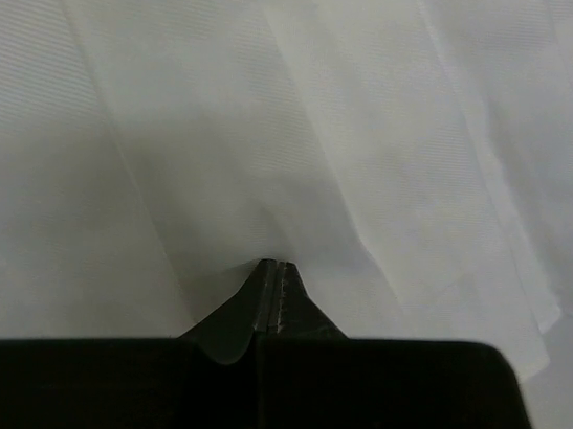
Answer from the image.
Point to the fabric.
(x=384, y=127)
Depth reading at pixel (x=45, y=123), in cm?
11.1
